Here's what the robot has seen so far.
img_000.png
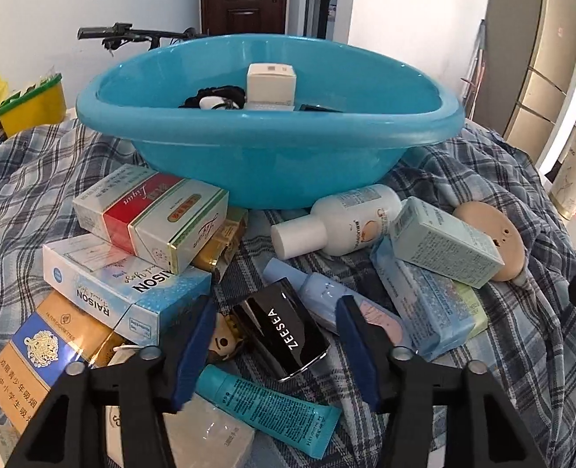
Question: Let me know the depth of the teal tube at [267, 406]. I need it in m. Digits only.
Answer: 0.104

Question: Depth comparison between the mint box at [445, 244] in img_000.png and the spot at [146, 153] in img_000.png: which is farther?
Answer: spot at [146, 153] in img_000.png

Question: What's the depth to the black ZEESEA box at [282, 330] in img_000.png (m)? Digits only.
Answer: 0.110

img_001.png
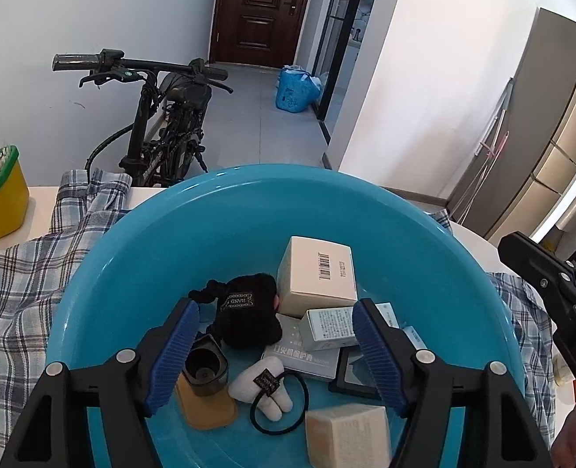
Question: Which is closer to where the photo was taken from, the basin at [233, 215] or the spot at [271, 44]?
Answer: basin at [233, 215]

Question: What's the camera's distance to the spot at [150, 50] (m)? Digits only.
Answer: 1.241

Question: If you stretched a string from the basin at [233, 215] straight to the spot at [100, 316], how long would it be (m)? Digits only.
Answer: 0.134

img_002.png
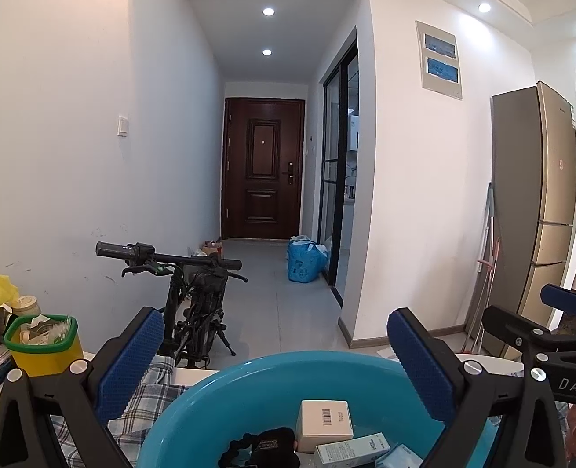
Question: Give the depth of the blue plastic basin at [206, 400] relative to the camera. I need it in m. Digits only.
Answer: 0.240

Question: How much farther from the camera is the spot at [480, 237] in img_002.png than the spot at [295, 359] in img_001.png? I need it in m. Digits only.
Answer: 1.332

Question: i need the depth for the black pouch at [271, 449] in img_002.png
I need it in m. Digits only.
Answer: 0.227

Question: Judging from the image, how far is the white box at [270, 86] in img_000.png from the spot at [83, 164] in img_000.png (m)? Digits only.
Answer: 0.225

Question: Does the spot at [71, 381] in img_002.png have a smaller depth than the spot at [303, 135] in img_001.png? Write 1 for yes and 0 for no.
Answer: 1

